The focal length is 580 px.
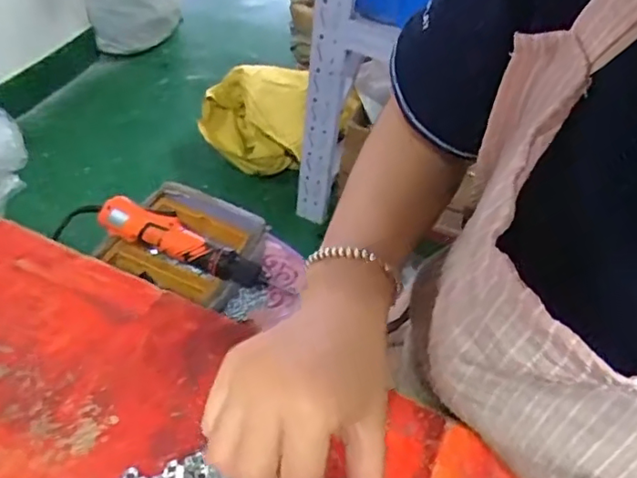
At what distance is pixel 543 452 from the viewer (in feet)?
0.805

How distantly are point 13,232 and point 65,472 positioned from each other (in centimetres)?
18.8

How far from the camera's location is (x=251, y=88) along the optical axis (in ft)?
5.366

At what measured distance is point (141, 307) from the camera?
0.383 meters

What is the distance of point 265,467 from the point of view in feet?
0.859

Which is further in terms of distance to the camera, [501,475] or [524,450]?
[501,475]

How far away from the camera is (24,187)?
1.638m

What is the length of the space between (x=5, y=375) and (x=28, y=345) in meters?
0.022

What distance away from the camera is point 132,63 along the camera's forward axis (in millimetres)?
2159

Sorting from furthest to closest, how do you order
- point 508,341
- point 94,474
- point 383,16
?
point 383,16
point 94,474
point 508,341

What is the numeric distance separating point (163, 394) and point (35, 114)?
1.679 meters

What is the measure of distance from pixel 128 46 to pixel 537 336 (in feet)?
7.370

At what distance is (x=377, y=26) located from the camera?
4.017 feet

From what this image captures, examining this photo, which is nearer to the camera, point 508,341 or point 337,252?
point 508,341

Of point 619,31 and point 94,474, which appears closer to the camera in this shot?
point 619,31

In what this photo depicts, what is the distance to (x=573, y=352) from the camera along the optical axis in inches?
7.06

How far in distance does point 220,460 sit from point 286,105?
4.924ft

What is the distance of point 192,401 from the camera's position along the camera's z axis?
0.340m

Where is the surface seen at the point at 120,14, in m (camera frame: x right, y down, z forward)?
(-0.702, -0.797, 2.062)

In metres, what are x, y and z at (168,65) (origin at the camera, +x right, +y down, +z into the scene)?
(-0.554, -0.640, 2.140)

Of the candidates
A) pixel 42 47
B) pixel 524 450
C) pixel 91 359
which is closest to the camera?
pixel 524 450

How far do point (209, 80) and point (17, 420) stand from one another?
2.074 meters

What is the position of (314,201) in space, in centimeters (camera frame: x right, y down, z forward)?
(-1.0, -10.1, 154.8)
